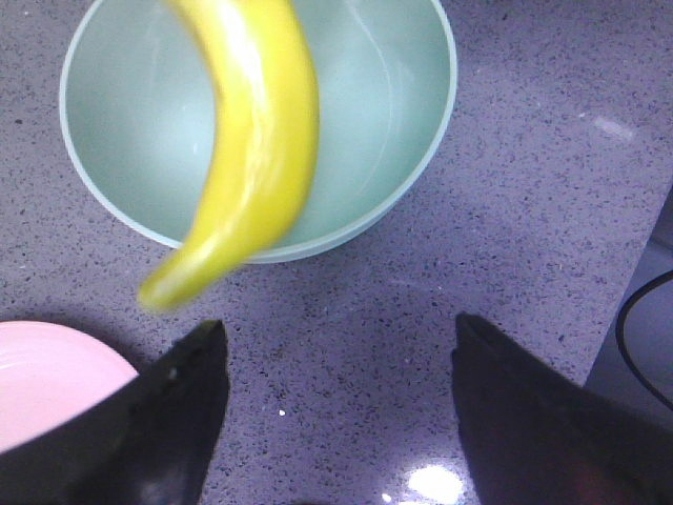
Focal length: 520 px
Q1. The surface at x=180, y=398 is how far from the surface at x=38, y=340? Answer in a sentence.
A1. The 3D distance between the surface at x=38, y=340 and the surface at x=180, y=398 comes to 0.260 m.

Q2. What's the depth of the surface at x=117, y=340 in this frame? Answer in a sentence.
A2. By my estimate, the surface at x=117, y=340 is 0.307 m from the camera.

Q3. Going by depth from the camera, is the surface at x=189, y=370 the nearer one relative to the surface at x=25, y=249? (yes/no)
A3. Yes.

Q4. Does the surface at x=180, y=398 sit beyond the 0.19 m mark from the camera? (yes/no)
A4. No.

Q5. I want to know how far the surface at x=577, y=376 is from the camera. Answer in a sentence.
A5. The estimated depth of the surface at x=577, y=376 from the camera is 0.292 m.

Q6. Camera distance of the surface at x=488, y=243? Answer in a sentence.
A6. The camera depth at the surface at x=488, y=243 is 0.317 m.

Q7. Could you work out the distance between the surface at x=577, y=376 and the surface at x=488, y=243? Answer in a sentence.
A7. The real-world distance between the surface at x=577, y=376 and the surface at x=488, y=243 is approximately 0.088 m.

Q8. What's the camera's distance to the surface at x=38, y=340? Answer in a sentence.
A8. The distance between the camera and the surface at x=38, y=340 comes out to 0.298 m.

